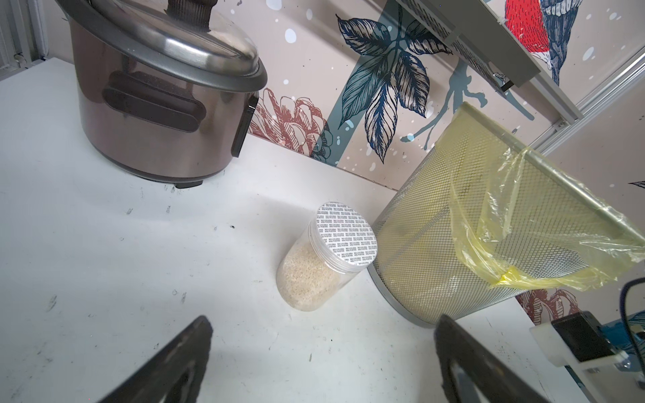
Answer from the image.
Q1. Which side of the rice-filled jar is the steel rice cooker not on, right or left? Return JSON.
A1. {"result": "right"}

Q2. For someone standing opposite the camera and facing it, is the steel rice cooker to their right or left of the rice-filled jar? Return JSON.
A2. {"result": "right"}

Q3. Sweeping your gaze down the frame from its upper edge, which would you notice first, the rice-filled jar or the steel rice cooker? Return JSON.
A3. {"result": "the steel rice cooker"}

